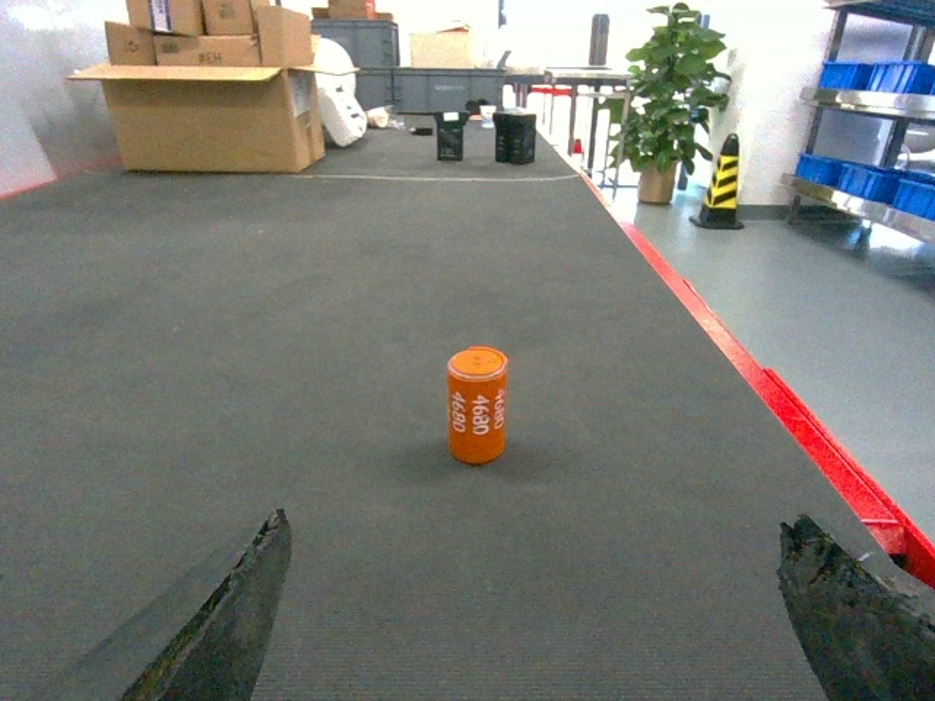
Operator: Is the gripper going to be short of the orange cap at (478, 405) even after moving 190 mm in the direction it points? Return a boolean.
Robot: True
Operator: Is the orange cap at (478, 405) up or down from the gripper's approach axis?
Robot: Down
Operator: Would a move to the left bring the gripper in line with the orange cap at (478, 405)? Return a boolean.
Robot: True
